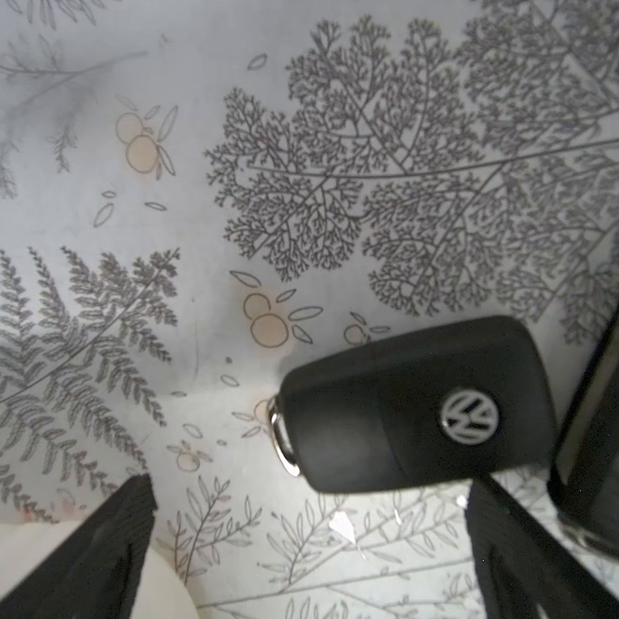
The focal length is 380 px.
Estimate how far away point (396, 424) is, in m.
0.09
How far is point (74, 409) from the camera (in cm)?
13.2
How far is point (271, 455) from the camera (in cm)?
11.9
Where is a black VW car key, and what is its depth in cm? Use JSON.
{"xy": [430, 405], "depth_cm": 9.0}
